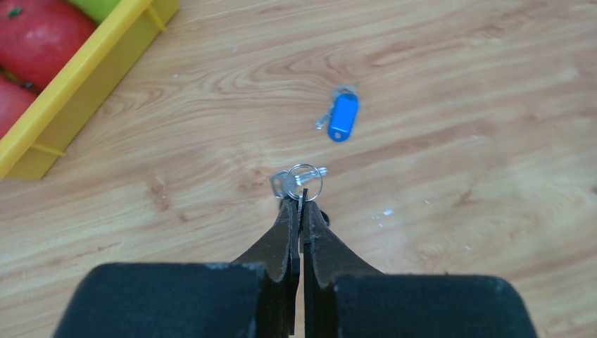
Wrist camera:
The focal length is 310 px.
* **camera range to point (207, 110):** 29 cm.
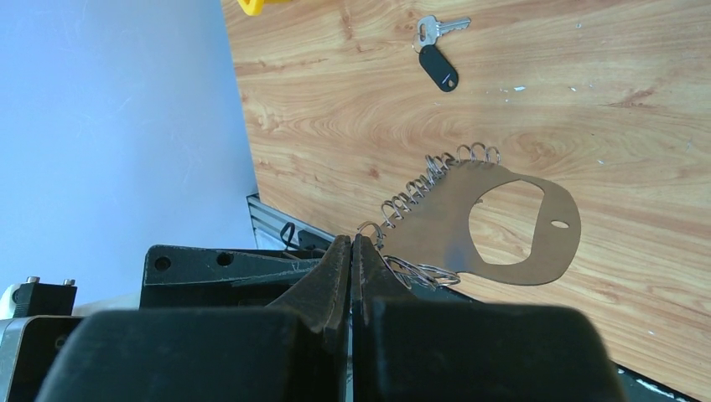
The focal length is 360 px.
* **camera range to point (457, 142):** 33 cm.
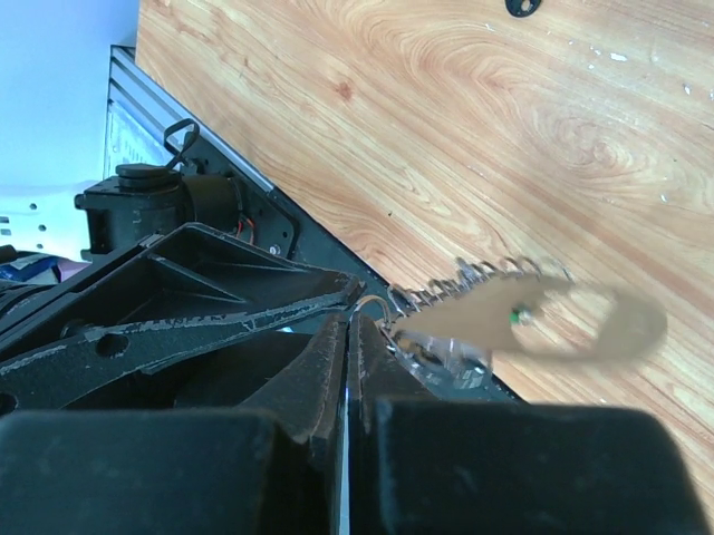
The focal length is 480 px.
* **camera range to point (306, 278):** 18 cm.
